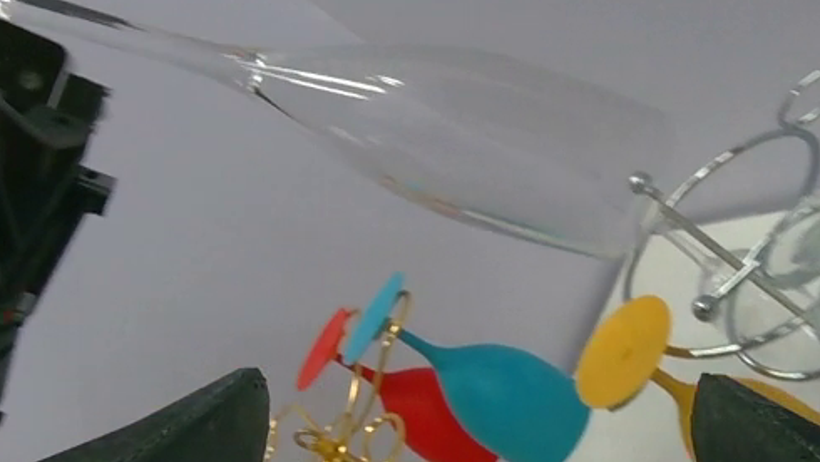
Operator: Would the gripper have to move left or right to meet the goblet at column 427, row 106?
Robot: left
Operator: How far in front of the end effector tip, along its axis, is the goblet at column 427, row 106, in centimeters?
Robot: 10.1 cm
